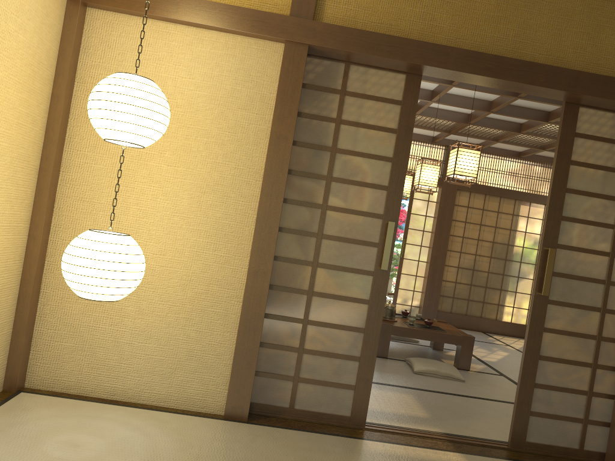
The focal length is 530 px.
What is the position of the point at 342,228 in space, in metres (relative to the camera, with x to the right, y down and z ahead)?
(0.21, -0.01, 3.32)

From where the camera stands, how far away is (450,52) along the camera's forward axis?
10.3ft

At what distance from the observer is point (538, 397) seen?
340 centimetres

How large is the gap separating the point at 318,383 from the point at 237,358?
55 cm

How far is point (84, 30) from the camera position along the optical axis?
308cm

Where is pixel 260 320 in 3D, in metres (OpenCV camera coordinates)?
(-0.27, 0.52, 3.11)

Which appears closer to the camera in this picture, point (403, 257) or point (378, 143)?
point (378, 143)

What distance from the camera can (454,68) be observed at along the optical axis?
10.3ft

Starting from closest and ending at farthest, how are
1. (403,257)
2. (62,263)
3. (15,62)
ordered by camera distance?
(62,263) → (15,62) → (403,257)

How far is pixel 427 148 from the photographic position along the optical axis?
864 cm

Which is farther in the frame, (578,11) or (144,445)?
(578,11)

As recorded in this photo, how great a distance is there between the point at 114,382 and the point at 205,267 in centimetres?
85

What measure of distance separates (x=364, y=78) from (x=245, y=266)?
1.37m

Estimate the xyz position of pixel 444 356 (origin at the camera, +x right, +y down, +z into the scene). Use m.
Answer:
(1.54, 1.43, 6.01)

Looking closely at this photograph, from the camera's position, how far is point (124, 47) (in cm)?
310

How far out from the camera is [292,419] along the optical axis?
10.7ft

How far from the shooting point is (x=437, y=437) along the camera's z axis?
3.34 meters

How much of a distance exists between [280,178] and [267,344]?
1025 mm

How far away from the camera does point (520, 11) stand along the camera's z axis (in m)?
3.24

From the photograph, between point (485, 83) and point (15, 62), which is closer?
point (15, 62)

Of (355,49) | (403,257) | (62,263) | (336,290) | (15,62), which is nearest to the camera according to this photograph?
(62,263)

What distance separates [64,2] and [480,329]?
25.1ft

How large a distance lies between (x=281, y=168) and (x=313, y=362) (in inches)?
47.6
